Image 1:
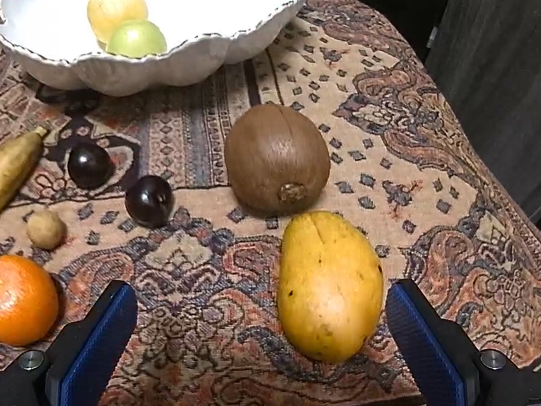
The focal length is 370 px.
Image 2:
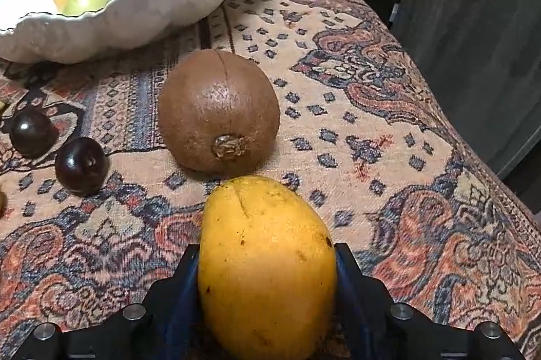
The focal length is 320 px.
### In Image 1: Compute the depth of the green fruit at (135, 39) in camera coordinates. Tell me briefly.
24.1cm or so.

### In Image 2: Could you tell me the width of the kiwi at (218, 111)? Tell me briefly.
Looks like 5.5cm.

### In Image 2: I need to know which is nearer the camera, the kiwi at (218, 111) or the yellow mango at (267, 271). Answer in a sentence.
The yellow mango sits closer.

